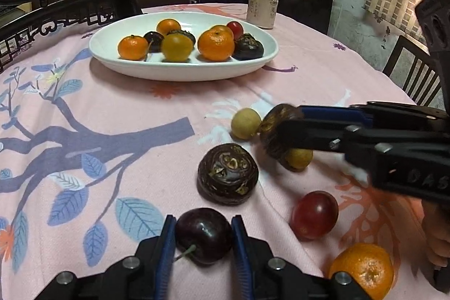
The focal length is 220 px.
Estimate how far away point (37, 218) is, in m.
0.118
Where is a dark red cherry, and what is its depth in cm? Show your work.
Position in the image: (204, 240)
Edges: (180, 215), (227, 254)
Span in pixels = sqrt((227 - 180)^2 + (254 - 215)^2) = 61 px
Actual span ≈ 3.1 cm
Distance from the camera = focal length * actual span / span in pixels = 220 * 3.1 / 61 = 11.2 cm
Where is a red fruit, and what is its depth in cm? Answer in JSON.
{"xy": [315, 214], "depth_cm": 11.5}
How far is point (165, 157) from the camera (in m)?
0.164
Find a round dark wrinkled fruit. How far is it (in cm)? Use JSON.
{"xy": [227, 173], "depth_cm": 13.4}
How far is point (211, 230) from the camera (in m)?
0.106
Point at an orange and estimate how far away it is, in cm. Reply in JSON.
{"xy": [363, 269], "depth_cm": 8.3}
